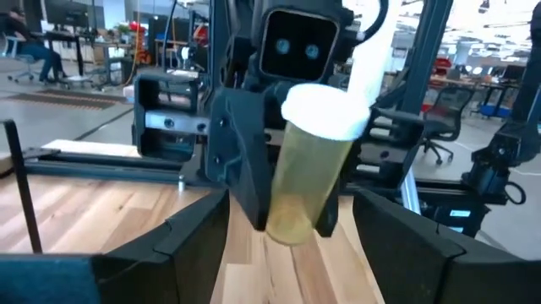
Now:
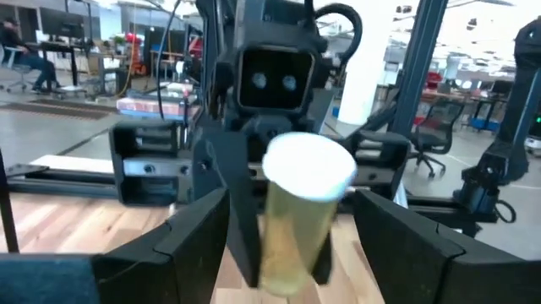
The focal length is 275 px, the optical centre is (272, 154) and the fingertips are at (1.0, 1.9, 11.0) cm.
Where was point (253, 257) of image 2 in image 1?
[263, 204]
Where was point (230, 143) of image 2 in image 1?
[249, 102]
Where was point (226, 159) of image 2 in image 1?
[244, 115]
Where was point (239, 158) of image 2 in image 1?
[257, 116]
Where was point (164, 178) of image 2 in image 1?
[182, 135]
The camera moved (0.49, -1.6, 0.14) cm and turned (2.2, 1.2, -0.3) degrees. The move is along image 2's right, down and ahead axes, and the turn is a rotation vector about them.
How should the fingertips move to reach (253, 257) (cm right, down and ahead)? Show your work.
Match in image 1: (263, 204)
Lens distortion: small
With the camera's turn undone = (263, 204) rotated by (-2.2, -1.2, 0.3) degrees = (257, 215)
Shift in y = 215 − 257 = -42 px
Pixels from centre = 215 − 154 = 61 px
Depth = (focal length × move down − pixels from centre × move ahead) ÷ shift = (275 × (-1.6) − 61 × 0.14) ÷ (-42) = (-440 − 8.54) ÷ (-42) = -448.54 ÷ (-42) = 10.7 cm
Right of the camera = (x − centre x) × depth ÷ focal length = (253 − 272) × 10.7 ÷ 275 = -0.7 cm
Down from the camera = (y − centre y) × depth ÷ focal length = (257 − 154) × 10.7 ÷ 275 = 4.0 cm
From the fingertips = (right, down, depth) − fingertips = (-0.7, 4.0, 10.7) − (1.0, 1.9, 11.0) = (-1.7, 2.1, -0.3) cm
Between the fingers? no
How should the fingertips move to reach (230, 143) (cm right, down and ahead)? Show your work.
Match in image 1: (249, 102)
Lens distortion: small
With the camera's turn undone = (249, 102) rotated by (-2.2, -1.2, 0.3) degrees = (244, 113)
Shift in y = 113 − 143 = -30 px
Pixels from centre = 113 − 154 = -41 px
Depth = (focal length × move down − pixels from centre × move ahead) ÷ shift = (275 × (-1.6) − (-41) × 0.14) ÷ (-30) = (-440 − (-5.74)) ÷ (-30) = -434.26 ÷ (-30) = 14.5 cm
Right of the camera = (x − centre x) × depth ÷ focal length = (230 − 272) × 14.5 ÷ 275 = -2.2 cm
Down from the camera = (y − centre y) × depth ÷ focal length = (143 − 154) × 14.5 ÷ 275 = -0.6 cm
From the fingertips = (right, down, depth) − fingertips = (-2.2, -0.6, 14.5) − (1.0, 1.9, 11.0) = (-3.2, -2.5, 3.5) cm
Between the fingers? no
